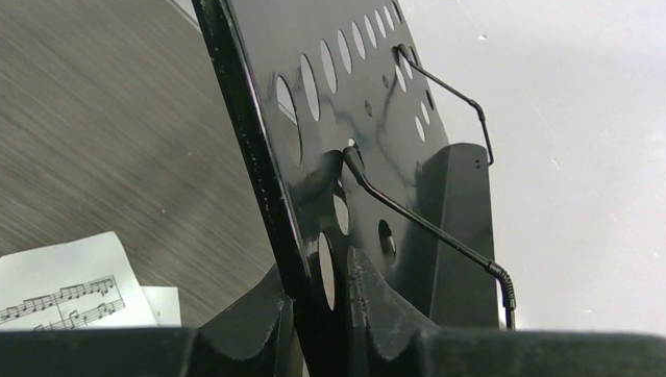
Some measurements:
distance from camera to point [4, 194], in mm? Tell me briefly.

From the lens, point [4, 194] is about 304 millimetres away.

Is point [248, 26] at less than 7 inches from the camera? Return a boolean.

true

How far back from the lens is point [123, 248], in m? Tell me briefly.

Relative to the camera, point [123, 248] sits at a depth of 0.346 metres.

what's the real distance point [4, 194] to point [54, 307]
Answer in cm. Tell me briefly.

Taking depth into account, point [4, 194] and point [54, 307] are 8.6 centimetres apart.

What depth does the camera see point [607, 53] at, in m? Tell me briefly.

Looking through the camera, point [607, 53] is about 0.480 metres away.

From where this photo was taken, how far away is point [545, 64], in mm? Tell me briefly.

Point [545, 64] has a depth from the camera of 499 millimetres.

